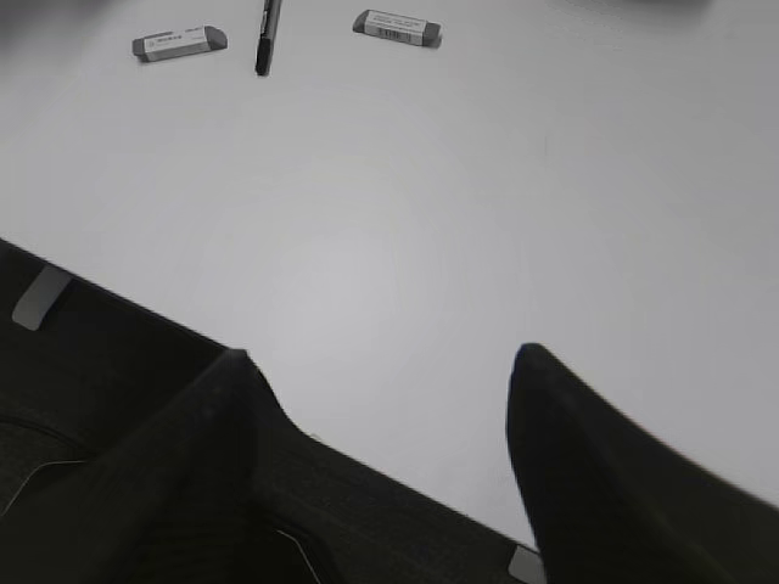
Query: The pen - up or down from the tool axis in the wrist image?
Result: up
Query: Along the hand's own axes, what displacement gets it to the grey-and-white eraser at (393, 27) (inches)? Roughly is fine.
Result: right 1; up 2; forward 15
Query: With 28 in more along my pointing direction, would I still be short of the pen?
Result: No
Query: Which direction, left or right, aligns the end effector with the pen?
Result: left
